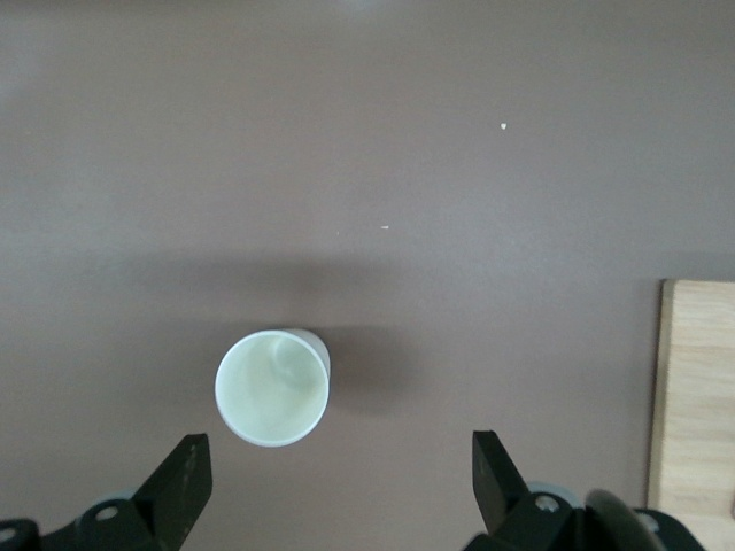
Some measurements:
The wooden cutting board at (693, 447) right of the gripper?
Yep
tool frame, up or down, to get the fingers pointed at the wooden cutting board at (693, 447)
Down
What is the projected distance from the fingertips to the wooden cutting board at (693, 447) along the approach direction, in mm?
Roughly 172 mm
